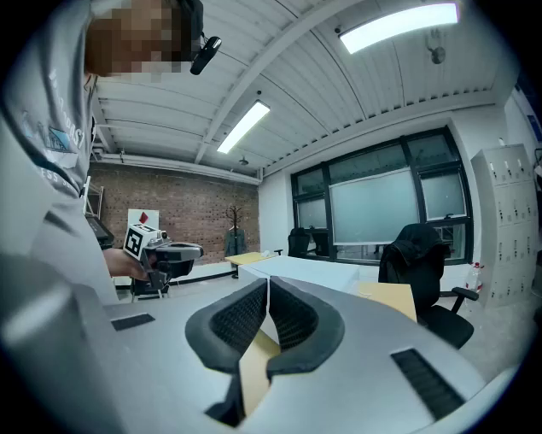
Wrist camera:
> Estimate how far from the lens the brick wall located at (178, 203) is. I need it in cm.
It's roughly 255.3 centimeters from the lens.
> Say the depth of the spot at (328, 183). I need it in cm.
It's 271.2 centimeters away.
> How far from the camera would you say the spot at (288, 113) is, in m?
That's 1.696 meters.
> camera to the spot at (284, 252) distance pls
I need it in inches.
It's 125.5 inches away.
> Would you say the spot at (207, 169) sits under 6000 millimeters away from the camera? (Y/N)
Y
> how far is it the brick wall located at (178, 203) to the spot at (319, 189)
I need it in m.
Around 3.257 meters.
